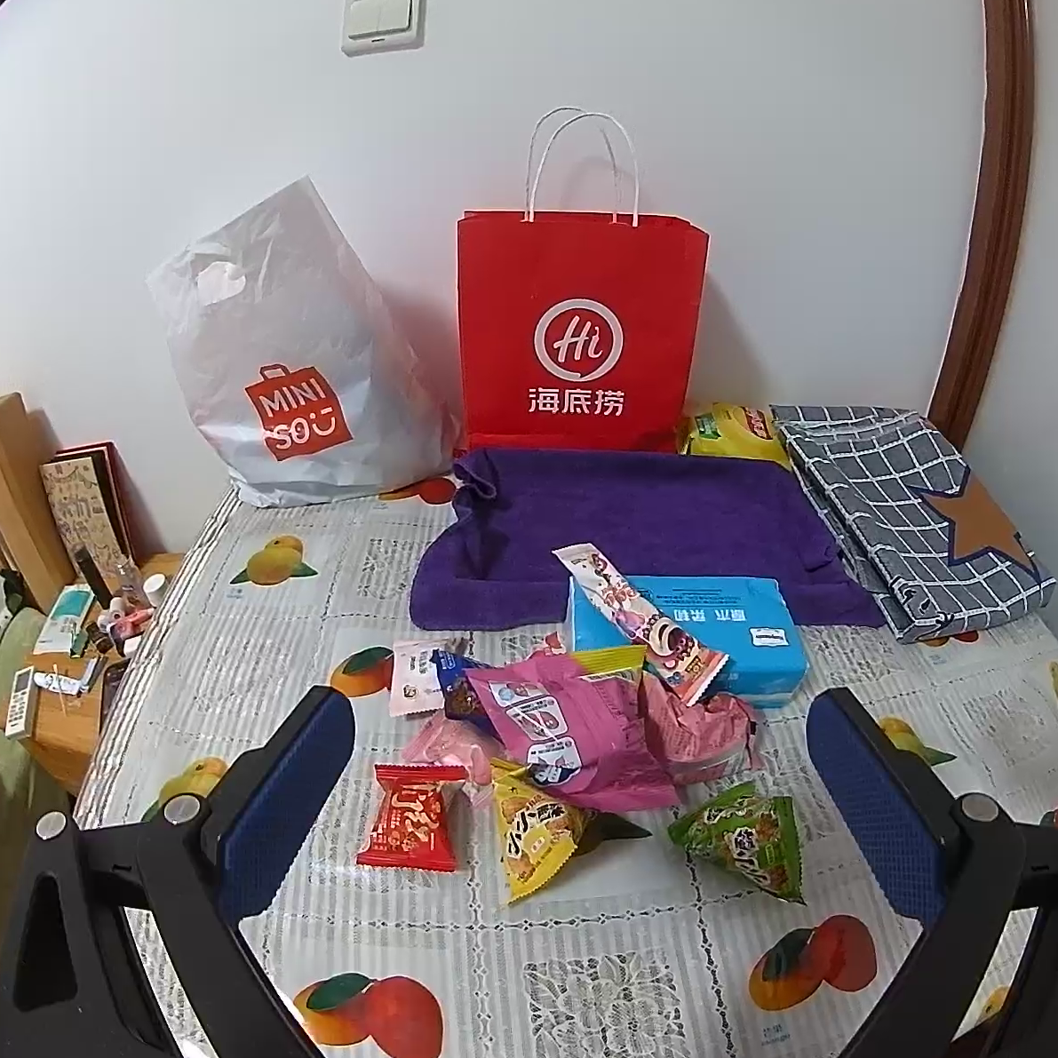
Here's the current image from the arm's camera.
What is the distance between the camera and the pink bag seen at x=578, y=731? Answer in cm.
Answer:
25.0
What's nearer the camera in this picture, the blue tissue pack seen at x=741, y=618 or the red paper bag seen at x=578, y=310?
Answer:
blue tissue pack
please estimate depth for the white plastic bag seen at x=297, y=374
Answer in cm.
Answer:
42.8
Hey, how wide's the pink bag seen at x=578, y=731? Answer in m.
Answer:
0.065
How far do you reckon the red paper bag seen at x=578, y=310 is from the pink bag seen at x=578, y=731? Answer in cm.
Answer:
37.9
